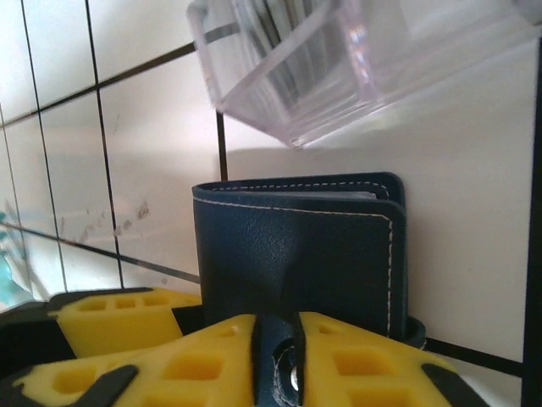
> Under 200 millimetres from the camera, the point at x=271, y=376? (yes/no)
Yes
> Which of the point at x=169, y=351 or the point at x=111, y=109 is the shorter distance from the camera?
point at x=169, y=351
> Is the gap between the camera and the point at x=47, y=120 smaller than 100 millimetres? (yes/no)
No
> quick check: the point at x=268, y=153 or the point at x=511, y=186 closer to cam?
point at x=511, y=186
